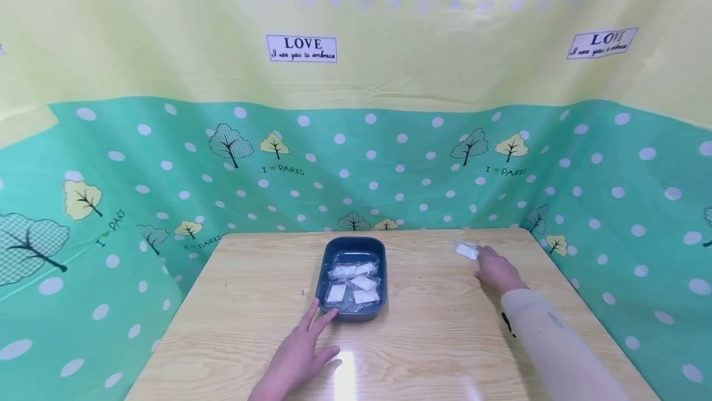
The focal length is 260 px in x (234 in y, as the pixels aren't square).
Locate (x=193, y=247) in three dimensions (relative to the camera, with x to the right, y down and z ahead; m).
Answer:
(-0.523, 0.162, 0.811)

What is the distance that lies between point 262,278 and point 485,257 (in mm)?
591

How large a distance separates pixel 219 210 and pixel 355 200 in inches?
16.34

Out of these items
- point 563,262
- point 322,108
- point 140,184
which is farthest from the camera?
point 563,262

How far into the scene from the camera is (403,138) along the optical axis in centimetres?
64.7

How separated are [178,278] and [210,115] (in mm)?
582

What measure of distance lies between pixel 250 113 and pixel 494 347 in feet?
2.58

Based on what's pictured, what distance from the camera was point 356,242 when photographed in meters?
0.73

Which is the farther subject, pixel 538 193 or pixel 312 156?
pixel 538 193

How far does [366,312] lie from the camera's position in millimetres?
613

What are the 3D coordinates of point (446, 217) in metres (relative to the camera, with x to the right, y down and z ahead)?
(0.278, 0.061, 0.831)

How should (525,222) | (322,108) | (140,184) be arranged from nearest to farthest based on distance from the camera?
(322,108), (140,184), (525,222)

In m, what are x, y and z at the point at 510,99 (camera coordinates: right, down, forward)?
(0.340, -0.255, 0.588)

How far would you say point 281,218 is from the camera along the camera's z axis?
0.82m

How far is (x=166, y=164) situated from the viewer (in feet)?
2.13

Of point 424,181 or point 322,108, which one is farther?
point 424,181

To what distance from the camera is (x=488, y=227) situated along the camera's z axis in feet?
2.75

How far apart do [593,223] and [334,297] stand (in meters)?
0.67

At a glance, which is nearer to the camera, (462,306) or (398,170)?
(462,306)

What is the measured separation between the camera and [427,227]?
2.746 feet

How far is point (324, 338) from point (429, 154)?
55.1 cm

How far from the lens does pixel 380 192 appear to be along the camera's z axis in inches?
29.28

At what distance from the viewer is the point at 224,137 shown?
61.1 cm
